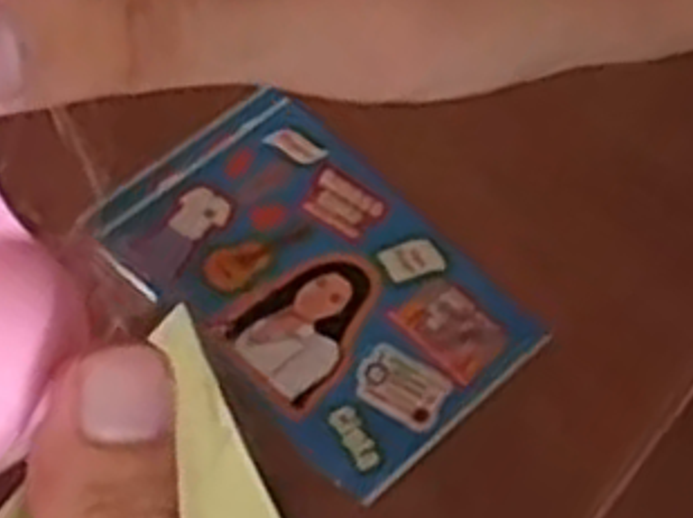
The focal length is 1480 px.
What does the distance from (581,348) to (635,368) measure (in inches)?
0.54

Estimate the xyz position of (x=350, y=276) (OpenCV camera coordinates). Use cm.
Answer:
(0.1, 0.4, 35.8)

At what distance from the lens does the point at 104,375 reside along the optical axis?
0.685 feet

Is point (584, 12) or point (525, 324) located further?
point (525, 324)

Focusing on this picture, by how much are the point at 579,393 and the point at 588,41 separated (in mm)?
144

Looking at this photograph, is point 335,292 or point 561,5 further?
point 335,292

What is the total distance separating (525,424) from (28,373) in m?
0.156

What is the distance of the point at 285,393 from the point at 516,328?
57mm

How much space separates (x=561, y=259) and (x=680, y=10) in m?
0.142

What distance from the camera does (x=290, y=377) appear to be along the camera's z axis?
34.7cm

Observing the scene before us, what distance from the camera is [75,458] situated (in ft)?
0.680

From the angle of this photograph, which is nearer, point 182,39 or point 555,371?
point 182,39

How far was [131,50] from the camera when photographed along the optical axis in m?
0.181

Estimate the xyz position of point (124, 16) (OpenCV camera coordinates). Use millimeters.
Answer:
(-26, -29, 179)

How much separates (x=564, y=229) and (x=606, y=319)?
0.028 m

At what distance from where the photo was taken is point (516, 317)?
354 millimetres

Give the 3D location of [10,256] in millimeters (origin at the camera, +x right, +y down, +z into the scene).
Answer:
(-48, 0, 218)

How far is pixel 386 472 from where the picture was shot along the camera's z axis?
13.13 inches

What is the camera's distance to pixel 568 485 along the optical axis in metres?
0.334

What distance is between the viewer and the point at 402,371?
0.346 metres

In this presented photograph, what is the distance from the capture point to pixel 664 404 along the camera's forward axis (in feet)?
1.129

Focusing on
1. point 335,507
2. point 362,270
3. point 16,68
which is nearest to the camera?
point 16,68

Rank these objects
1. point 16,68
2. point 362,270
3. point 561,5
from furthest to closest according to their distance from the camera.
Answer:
point 362,270, point 561,5, point 16,68
